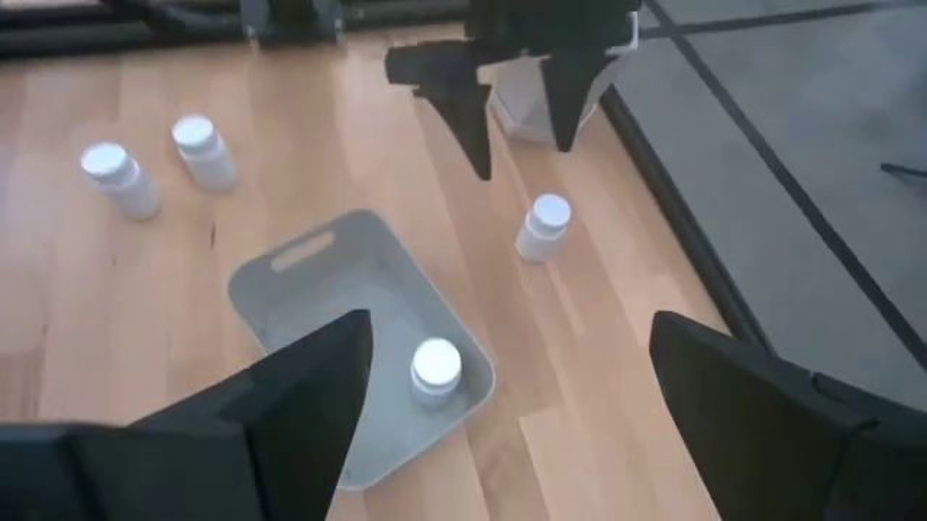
Q1. find the forward offset of the white cap at <436, 361> from the fingertips along the tool axis
A1. 21.1cm

Q2. teleop check: sideways distance from claw to the white cap at <436, 361>?
A2. left: 3.2cm

Q3. in the cam frame, jaws up or down toward the white cap at <436, 361>
A3. down

